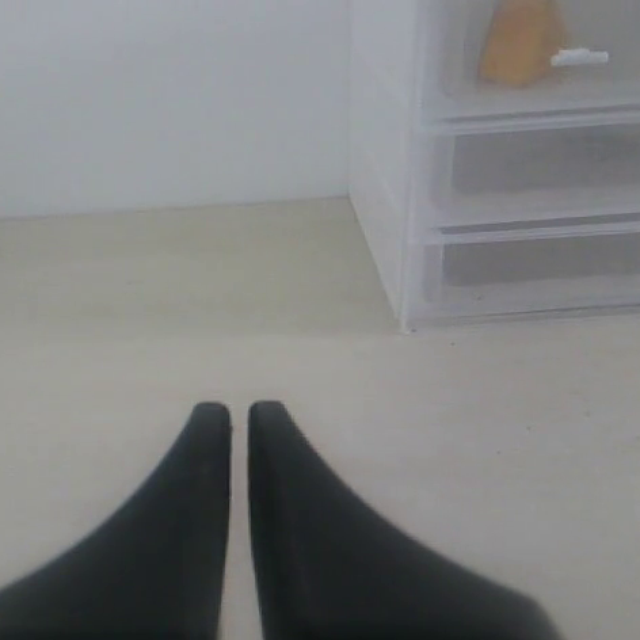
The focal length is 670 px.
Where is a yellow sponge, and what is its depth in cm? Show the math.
Position in the image: (522, 45)
Edges: (487, 33), (557, 50)
Size in pixels = √((557 − 487)² + (50 − 33)²) = 72 px
Physical size ≈ 4.5 cm
Depth = focal length × physical size / size in pixels = 670 × 4.5 / 72 = 41.9 cm
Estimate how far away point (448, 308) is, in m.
0.482
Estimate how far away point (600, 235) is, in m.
0.456
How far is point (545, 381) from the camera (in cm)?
43.1
